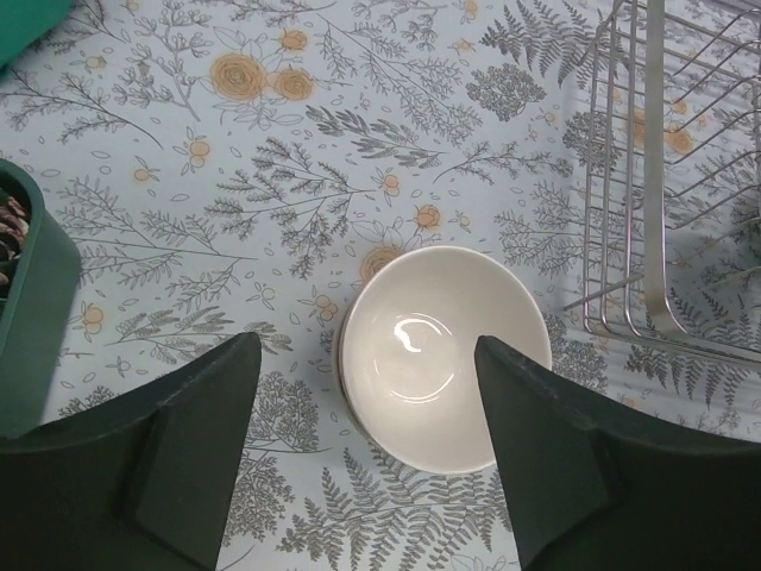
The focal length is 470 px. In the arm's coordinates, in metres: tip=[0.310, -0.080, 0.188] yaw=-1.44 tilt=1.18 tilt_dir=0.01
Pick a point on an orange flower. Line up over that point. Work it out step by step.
Orange flower: at (239, 77)
Where the gripper would land: (300, 386)
Gap right in the image ~ -0.057 m
Gap up in the image ~ 0.220 m
Image right, in the arm's axes = (cos(yaw), sin(yaw)) = (cos(-1.44), sin(-1.44)) = (0.130, -0.991)
Image up, in the arm's axes = (-sin(yaw), cos(yaw)) = (0.991, 0.130)
Move = gap right * image right + gap up * image up = -0.057 * (0.130, -0.991) + 0.220 * (0.991, 0.130) = (0.211, 0.085) m
Target = tip + move = (0.310, -0.080) + (0.211, 0.085) = (0.521, 0.005) m
Length of the move = sqrt(0.211**2 + 0.085**2) = 0.227 m
Lined up to begin with (within 0.02 m)? 0.227 >= 0.02, so no
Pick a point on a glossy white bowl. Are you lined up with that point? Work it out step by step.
Glossy white bowl: at (416, 321)
Where the gripper would land: (300, 386)
Gap right in the image ~ 0.075 m
Gap up in the image ~ 0.044 m
Image right, in the arm's axes = (cos(yaw), sin(yaw)) = (cos(-1.44), sin(-1.44)) = (0.130, -0.991)
Image up, in the arm's axes = (-sin(yaw), cos(yaw)) = (0.991, 0.130)
Move = gap right * image right + gap up * image up = 0.075 * (0.130, -0.991) + 0.044 * (0.991, 0.130) = (0.053, -0.069) m
Target = tip + move = (0.310, -0.080) + (0.053, -0.069) = (0.363, -0.149) m
Length of the move = sqrt(0.053**2 + (-0.069)**2) = 0.087 m
Lined up (within 0.02 m)? 0.087 >= 0.02, so no
